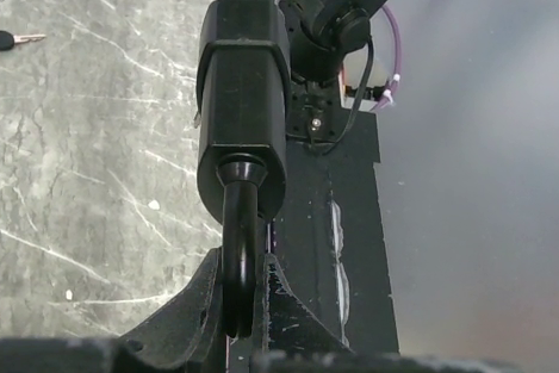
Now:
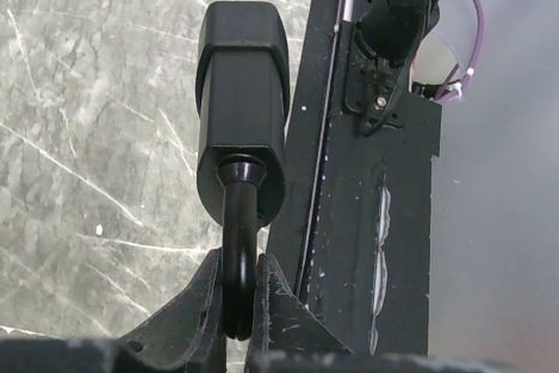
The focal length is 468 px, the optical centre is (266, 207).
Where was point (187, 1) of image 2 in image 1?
[119, 63]
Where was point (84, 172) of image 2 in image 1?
[46, 243]
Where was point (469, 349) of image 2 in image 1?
[438, 339]
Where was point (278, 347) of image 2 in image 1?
on the gripper
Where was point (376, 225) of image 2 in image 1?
[331, 239]
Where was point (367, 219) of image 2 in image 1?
[322, 235]
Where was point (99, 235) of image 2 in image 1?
[69, 299]
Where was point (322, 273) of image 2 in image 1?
hidden
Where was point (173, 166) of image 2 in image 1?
[130, 221]
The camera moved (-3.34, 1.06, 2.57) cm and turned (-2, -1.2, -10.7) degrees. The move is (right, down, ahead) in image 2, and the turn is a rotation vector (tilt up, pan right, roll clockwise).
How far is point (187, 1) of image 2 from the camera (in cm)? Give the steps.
Same point in image 1: (119, 63)
Lens distortion: small
Corrected for the turn = (119, 63) rotated by (2, 1.2, 10.7) degrees = (159, 22)
Parallax in x = 159 - 187 = -28 px
Pixels from centre = 159 - 266 = -107 px
Depth = (focal length * move right - pixels from centre * move ahead) / parallax = (468 * (-3.34) - (-107) * 2.57) / (-28) = (-1563.12 - (-274.99)) / (-28) = -1288.13 / (-28) = 46.0 cm
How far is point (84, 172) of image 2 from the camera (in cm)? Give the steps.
Same point in image 1: (46, 243)
Lens distortion: small
Corrected for the turn = (46, 243) rotated by (2, 1.2, 10.7) degrees = (57, 186)
Parallax in x = 57 - 84 = -27 px
Pixels from centre = 57 - 266 = -209 px
Depth = (focal length * move right - pixels from centre * move ahead) / parallax = (468 * (-3.34) - (-209) * 2.57) / (-27) = (-1563.12 - (-537.13)) / (-27) = -1025.99 / (-27) = 38.0 cm
